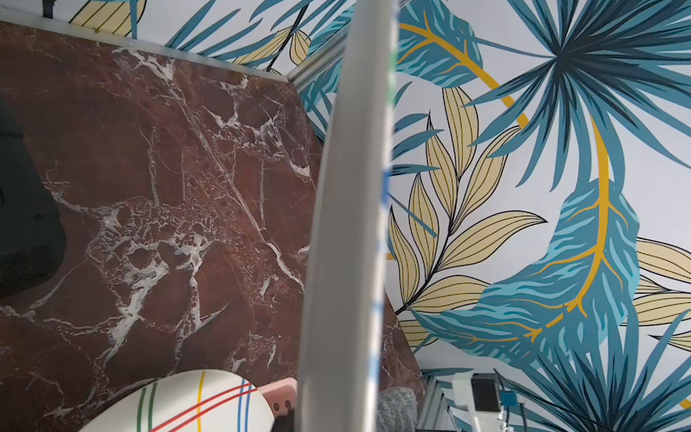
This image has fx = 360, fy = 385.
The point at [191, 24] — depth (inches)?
20.7 inches
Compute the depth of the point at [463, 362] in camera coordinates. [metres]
0.834 metres
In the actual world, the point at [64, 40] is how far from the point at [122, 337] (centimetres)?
31.2 centimetres
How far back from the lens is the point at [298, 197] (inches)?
25.8 inches
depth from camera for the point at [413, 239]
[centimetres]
83.0 centimetres
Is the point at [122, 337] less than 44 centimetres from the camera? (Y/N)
Y
